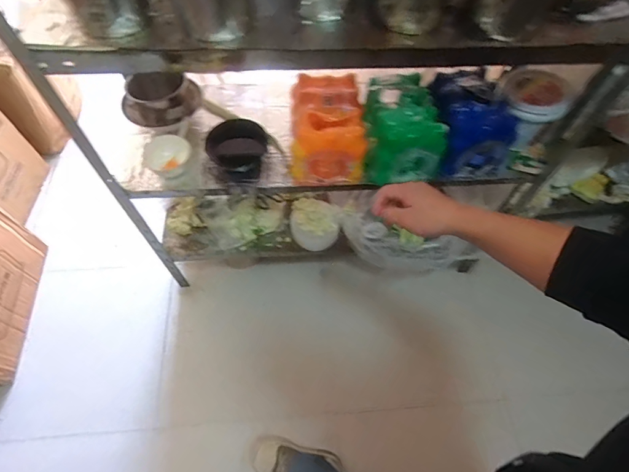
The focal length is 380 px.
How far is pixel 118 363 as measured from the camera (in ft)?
4.73

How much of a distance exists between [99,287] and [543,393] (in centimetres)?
162.0

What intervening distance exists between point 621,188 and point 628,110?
57.4 centimetres

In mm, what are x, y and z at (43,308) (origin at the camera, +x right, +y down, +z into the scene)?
(-1020, 274, 1431)

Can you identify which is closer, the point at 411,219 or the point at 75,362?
the point at 411,219

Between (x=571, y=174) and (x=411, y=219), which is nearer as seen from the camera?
(x=411, y=219)

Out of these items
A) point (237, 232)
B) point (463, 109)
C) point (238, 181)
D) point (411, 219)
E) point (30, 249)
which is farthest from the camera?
point (30, 249)

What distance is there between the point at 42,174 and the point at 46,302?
606 mm

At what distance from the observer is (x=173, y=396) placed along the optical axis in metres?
1.26

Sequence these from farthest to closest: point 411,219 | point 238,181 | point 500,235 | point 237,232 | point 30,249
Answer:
1. point 30,249
2. point 237,232
3. point 238,181
4. point 411,219
5. point 500,235

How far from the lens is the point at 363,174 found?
0.98 m

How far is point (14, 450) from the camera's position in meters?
1.23

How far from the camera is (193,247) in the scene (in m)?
1.33

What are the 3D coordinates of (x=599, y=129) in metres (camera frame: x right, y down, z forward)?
(0.787, -0.294, 1.049)

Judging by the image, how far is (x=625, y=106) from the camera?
0.96 m

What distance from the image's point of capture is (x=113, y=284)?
1.52m

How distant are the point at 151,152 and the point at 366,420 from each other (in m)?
1.07

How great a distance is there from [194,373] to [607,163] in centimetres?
163.1

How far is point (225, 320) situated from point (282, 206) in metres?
0.50

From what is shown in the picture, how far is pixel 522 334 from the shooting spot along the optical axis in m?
1.29

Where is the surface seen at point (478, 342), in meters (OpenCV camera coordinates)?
(0.578, 0.377, 1.344)

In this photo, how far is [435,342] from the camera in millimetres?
1403

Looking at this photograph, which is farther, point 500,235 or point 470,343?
point 470,343
